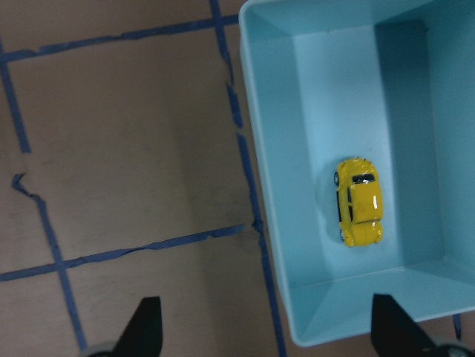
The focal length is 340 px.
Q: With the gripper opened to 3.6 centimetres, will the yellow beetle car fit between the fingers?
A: no
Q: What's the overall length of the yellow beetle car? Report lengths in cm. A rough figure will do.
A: 10
